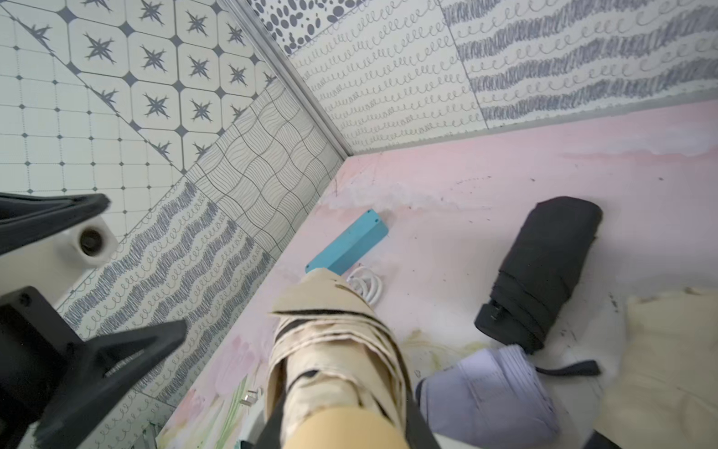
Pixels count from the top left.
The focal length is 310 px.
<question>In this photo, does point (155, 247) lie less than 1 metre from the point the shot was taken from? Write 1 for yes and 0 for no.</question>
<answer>1</answer>
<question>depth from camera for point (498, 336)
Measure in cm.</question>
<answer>About 29.9 centimetres</answer>
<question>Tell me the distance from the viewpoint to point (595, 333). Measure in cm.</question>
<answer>About 28.4 centimetres</answer>
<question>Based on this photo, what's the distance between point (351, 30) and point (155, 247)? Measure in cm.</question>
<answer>About 53.8 centimetres</answer>
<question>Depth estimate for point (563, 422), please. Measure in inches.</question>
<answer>About 10.1 inches</answer>
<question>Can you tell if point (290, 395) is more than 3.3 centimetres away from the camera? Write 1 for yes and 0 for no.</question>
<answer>1</answer>
